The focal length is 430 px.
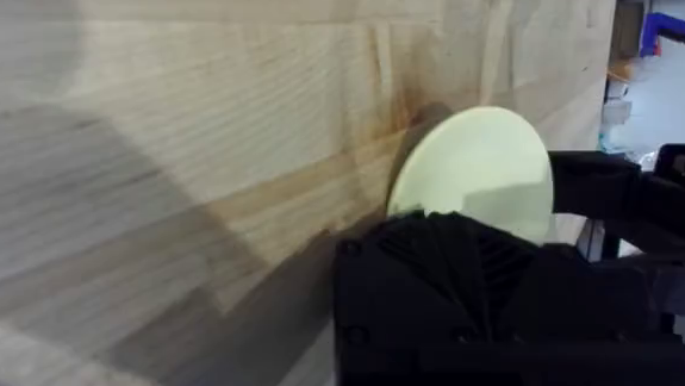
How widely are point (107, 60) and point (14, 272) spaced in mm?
45

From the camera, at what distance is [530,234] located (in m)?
0.229

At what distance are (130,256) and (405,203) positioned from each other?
12.7 cm

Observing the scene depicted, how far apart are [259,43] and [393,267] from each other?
8.3cm

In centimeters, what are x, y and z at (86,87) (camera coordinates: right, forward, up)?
(-5.2, 8.6, 2.1)

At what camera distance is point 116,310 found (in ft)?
0.320

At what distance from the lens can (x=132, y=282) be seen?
0.100m

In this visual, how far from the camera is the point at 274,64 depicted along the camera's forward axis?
0.423 feet

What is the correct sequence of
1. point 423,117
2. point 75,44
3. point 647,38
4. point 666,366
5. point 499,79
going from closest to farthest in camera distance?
point 75,44, point 666,366, point 423,117, point 499,79, point 647,38

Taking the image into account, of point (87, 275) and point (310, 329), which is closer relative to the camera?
point (87, 275)

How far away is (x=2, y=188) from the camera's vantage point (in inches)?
3.00

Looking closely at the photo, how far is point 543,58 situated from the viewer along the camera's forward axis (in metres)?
0.428

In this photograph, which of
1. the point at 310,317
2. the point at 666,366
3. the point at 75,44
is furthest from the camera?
the point at 310,317

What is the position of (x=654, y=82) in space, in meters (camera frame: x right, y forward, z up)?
(1.561, 2.230, 0.552)

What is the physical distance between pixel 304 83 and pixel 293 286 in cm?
6.9

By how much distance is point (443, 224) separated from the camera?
16.8cm

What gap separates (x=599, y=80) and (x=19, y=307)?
98.0cm

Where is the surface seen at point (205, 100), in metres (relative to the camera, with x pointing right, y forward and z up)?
(-0.035, 0.110, 0.024)

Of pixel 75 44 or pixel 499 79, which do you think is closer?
pixel 75 44

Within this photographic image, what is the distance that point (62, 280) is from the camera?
87 millimetres

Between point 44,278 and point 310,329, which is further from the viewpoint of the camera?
point 310,329

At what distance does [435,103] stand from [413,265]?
11.0 cm

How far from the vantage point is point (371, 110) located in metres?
0.177
